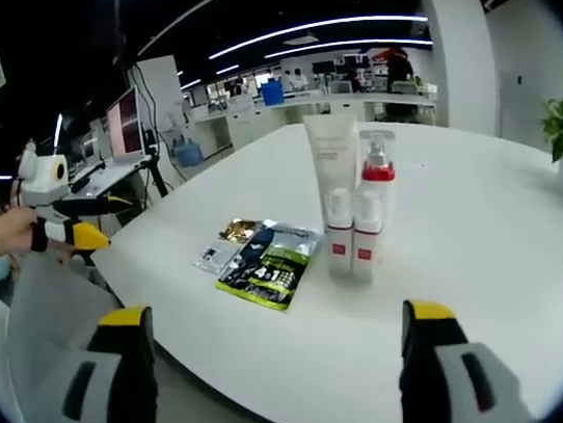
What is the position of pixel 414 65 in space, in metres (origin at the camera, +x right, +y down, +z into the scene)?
(3.231, -3.472, 3.622)

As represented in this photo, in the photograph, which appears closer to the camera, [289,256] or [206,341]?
[206,341]

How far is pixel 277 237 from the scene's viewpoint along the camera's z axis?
0.351 meters

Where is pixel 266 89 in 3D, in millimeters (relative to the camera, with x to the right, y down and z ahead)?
(-203, -1703, 2716)

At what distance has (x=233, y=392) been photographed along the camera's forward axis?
15.5 cm

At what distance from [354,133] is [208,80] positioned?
599.4 centimetres

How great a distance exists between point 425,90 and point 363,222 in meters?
4.933

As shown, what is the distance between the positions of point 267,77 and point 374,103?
387.9 centimetres

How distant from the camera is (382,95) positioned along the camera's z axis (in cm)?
247.0

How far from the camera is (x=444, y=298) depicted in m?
0.190

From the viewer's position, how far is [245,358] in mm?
190

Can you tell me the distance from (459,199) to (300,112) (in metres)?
3.199

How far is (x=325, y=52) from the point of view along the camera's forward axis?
4.338 m

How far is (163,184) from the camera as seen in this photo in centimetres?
79.7

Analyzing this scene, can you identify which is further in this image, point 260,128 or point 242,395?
point 260,128

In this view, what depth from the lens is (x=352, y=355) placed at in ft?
0.565

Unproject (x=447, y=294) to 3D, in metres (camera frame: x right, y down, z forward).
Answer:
(0.201, 0.101, 0.193)

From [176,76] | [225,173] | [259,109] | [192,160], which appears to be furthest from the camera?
[176,76]

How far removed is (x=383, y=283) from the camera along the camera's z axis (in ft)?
0.781

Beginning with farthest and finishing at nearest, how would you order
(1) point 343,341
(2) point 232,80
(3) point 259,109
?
(2) point 232,80 → (3) point 259,109 → (1) point 343,341

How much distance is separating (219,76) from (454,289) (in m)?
6.087

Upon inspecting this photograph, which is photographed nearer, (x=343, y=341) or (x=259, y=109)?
(x=343, y=341)

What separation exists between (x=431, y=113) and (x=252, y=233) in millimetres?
2681
